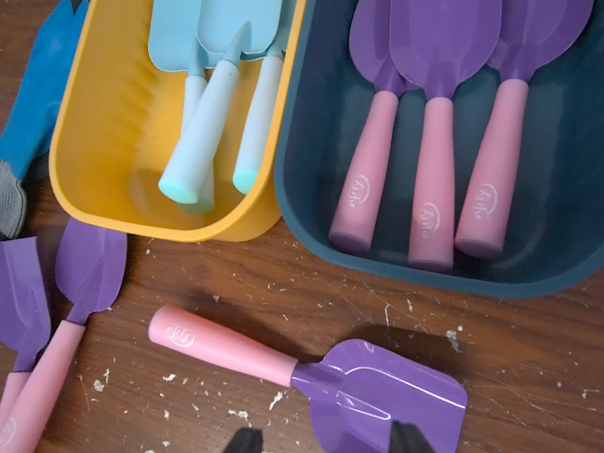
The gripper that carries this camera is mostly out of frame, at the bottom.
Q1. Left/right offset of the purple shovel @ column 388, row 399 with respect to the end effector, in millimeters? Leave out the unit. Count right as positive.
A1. 42

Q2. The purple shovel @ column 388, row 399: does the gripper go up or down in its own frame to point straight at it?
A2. down

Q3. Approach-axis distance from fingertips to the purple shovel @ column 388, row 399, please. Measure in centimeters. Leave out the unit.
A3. 8.4

